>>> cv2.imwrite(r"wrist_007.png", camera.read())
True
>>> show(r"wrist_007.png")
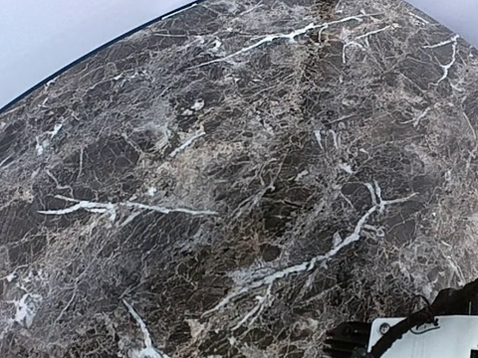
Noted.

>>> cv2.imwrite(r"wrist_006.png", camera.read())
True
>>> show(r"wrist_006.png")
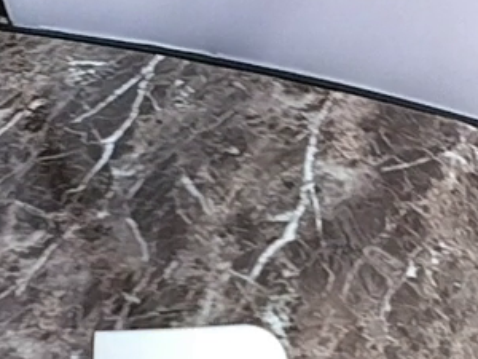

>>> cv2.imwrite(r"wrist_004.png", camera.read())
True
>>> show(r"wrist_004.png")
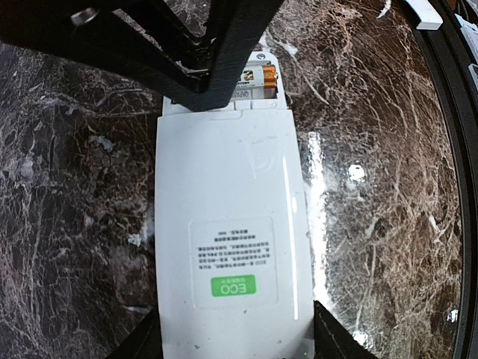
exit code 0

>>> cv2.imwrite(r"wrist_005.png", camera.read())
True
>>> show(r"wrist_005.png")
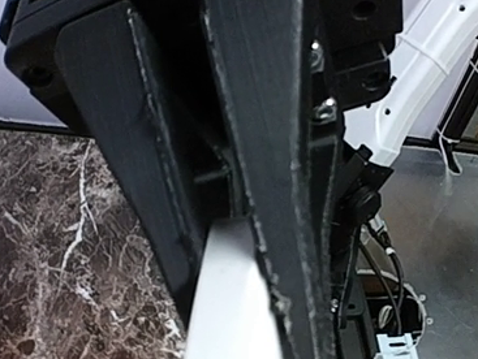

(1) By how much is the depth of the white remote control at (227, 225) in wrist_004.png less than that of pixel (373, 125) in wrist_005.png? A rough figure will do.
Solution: 27 centimeters
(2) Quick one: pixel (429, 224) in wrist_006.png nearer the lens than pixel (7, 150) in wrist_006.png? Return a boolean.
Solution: True
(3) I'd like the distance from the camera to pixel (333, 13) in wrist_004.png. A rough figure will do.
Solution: 13 centimeters
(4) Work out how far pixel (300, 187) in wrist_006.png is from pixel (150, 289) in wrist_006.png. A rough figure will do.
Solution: 13 centimeters
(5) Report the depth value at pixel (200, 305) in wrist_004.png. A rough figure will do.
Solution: 8 centimeters
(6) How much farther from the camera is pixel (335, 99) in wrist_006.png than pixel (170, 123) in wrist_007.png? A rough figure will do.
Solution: 12 centimeters
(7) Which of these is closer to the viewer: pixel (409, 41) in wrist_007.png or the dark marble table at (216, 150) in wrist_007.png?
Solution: The dark marble table at (216, 150) in wrist_007.png
